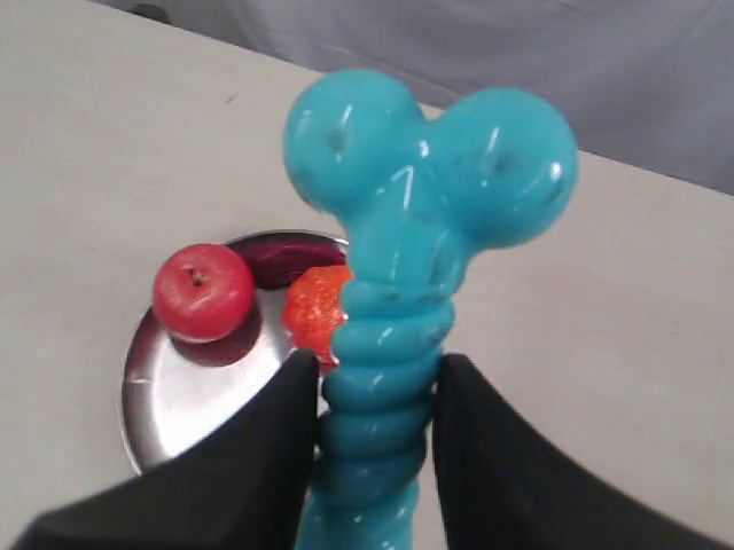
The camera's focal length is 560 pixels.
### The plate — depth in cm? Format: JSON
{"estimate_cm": 47.8}

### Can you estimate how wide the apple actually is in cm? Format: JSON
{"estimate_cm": 7.9}

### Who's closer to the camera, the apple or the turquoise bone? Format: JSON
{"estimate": "turquoise bone"}

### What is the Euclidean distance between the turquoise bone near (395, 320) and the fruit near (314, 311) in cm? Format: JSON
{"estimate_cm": 35.2}

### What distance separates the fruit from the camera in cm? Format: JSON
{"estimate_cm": 45.7}

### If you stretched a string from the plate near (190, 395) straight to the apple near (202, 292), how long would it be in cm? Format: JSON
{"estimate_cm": 9.6}

